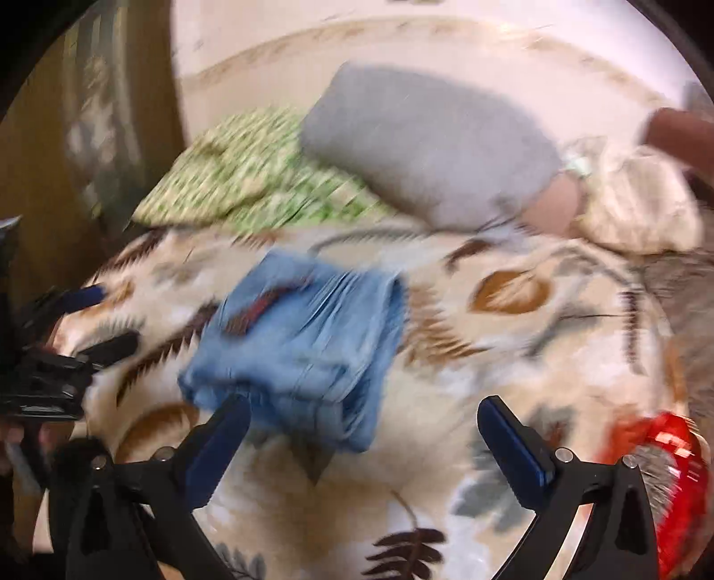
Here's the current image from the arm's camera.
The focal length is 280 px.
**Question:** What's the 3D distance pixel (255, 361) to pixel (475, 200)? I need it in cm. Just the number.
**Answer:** 43.4

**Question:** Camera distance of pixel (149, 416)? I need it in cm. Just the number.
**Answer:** 22.9

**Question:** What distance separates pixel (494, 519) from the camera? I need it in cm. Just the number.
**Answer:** 15.7

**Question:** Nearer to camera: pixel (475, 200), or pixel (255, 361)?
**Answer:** pixel (255, 361)

